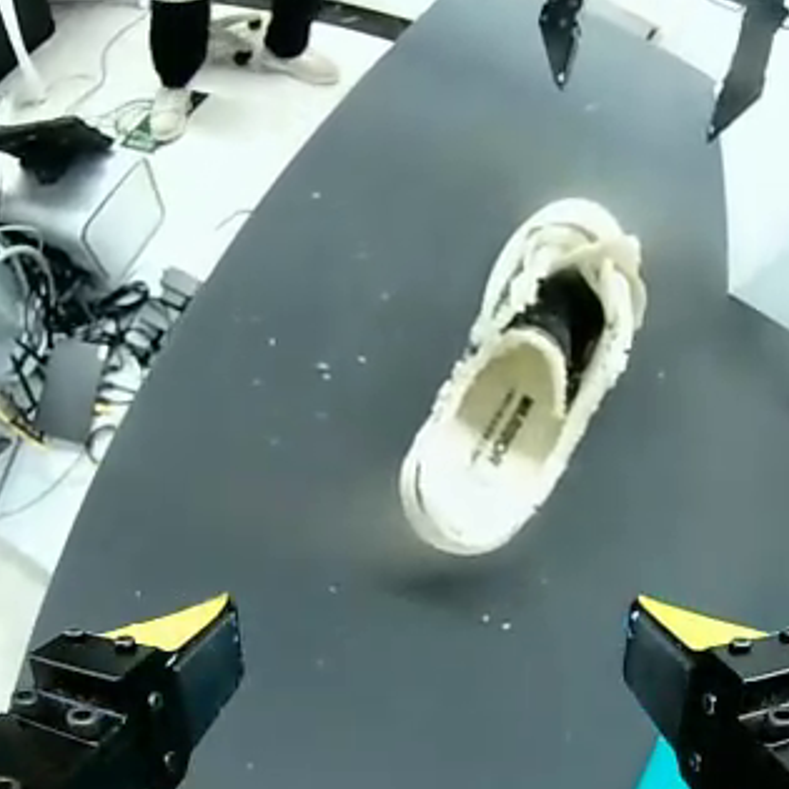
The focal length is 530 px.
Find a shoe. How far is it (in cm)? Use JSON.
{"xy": [567, 294], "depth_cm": 29.9}
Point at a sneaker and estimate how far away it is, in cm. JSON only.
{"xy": [171, 106], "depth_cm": 116.6}
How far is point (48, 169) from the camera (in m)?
0.753
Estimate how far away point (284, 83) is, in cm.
131.1
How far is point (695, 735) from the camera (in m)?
0.071
